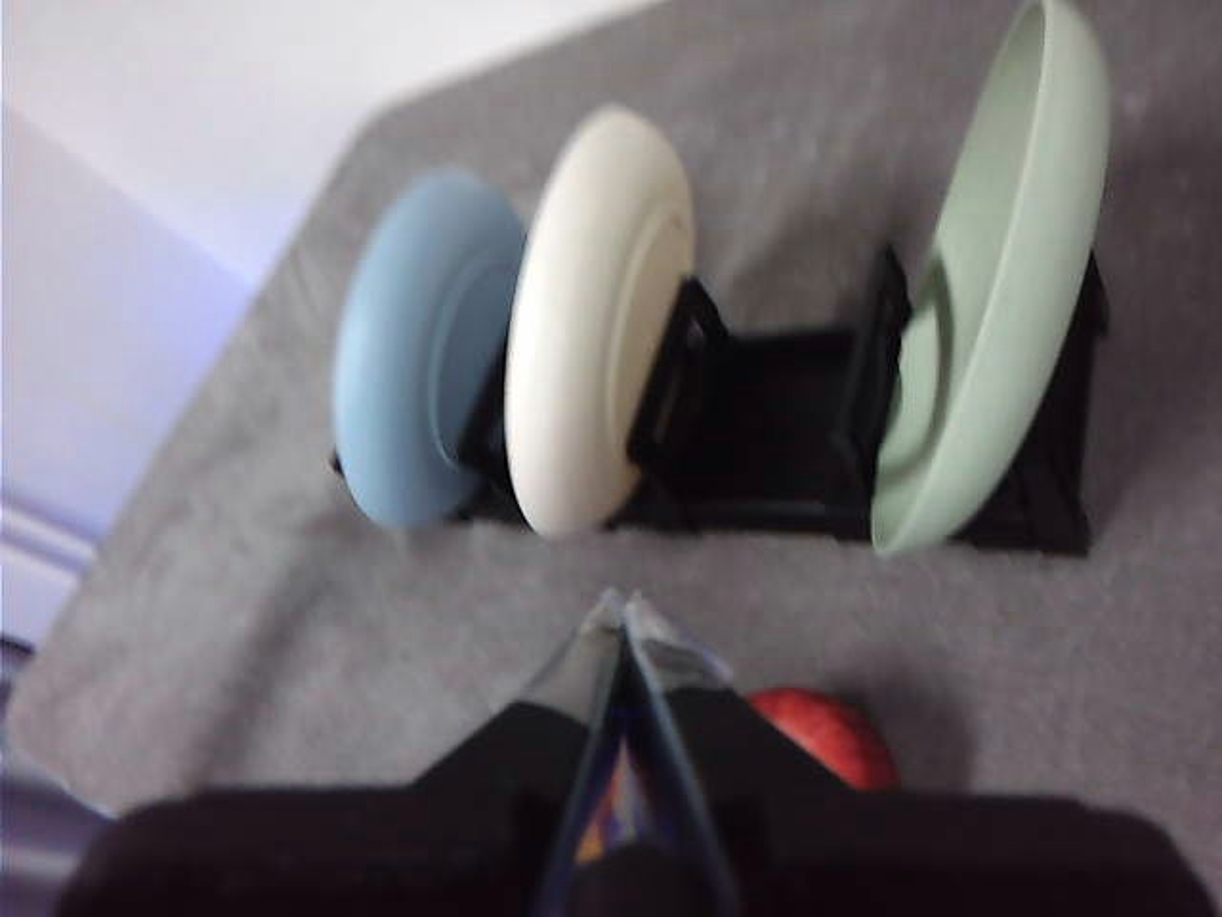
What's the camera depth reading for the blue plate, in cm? 42.7
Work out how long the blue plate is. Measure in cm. 19.2
